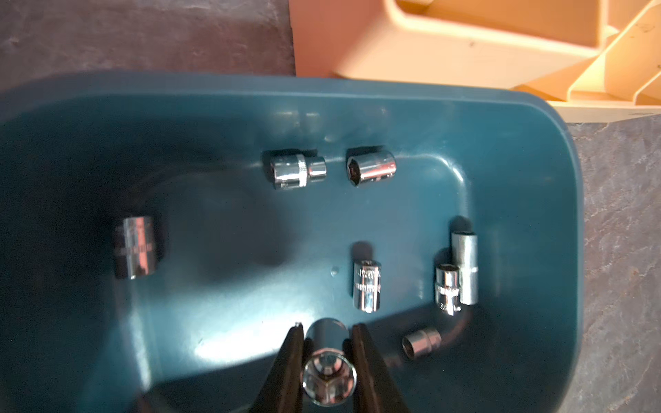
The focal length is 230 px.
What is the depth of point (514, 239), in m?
0.160
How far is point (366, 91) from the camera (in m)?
0.079
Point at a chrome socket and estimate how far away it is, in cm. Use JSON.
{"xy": [294, 169], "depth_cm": 12.2}
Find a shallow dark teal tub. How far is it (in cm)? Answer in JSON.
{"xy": [155, 144], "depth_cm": 9.0}
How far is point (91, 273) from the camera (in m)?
0.092
